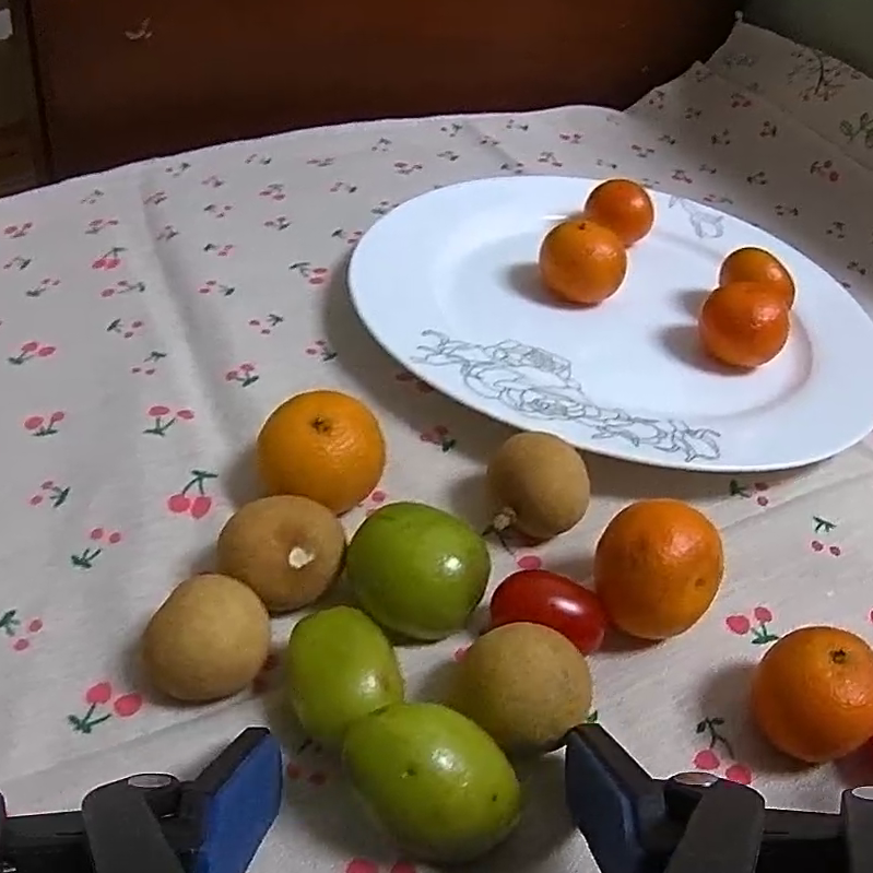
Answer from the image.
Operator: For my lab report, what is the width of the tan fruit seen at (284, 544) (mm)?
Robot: roughly 28 mm
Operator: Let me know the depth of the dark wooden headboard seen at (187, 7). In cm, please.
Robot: roughly 36.6 cm
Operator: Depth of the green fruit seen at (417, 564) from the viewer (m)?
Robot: roughly 0.178 m
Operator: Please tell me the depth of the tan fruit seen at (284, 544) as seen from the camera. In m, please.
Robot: roughly 0.181 m
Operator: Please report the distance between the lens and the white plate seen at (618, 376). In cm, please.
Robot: roughly 26.2 cm
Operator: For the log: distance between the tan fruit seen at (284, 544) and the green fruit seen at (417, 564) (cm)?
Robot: roughly 3.0 cm
